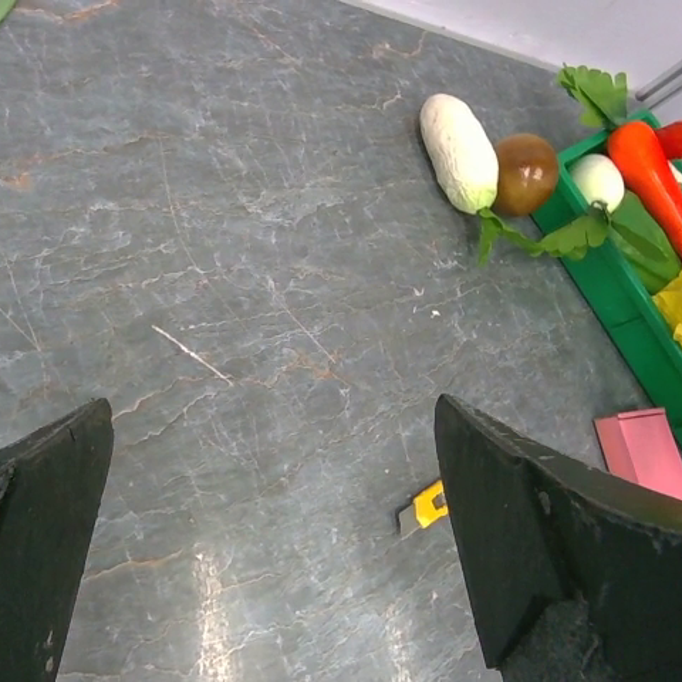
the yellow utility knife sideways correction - Right by 4.5 in.
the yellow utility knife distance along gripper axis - 3.7 in.
